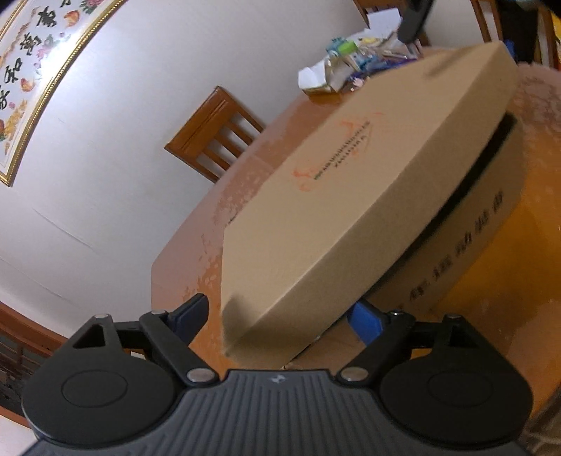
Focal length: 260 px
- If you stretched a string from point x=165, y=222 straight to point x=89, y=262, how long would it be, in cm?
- about 57.0 cm
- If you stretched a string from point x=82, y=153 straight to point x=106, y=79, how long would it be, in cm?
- about 37.5 cm
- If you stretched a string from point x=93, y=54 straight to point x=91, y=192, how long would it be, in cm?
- about 70.5 cm
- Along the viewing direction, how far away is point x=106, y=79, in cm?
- about 83.7 cm
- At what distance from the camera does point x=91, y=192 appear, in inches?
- about 42.5 in
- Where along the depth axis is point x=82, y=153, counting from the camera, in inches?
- about 38.0 in
